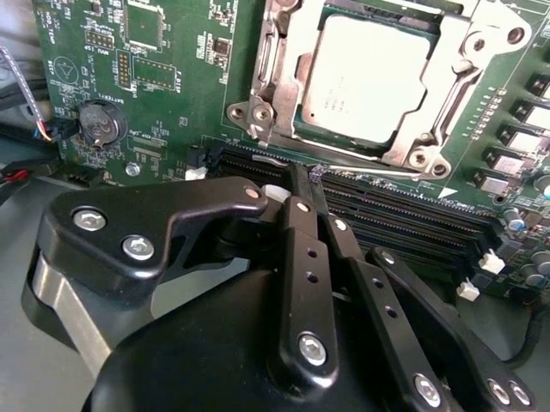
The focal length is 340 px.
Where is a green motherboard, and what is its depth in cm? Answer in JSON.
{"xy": [173, 77], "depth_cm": 15.1}
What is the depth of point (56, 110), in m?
0.17
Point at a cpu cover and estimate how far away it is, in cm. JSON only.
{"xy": [449, 86], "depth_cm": 12.6}
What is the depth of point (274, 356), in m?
0.06
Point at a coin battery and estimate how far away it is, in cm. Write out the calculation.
Location: (99, 123)
Endpoints: (99, 99), (107, 144)
Size in pixels = √((107 − 99)² + (144 − 99)²) = 46 px
Actual size ≈ 2.2 cm
Depth = focal length × actual size ÷ size in pixels = 340 × 2.2 ÷ 46 = 16.3 cm
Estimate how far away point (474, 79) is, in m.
0.12
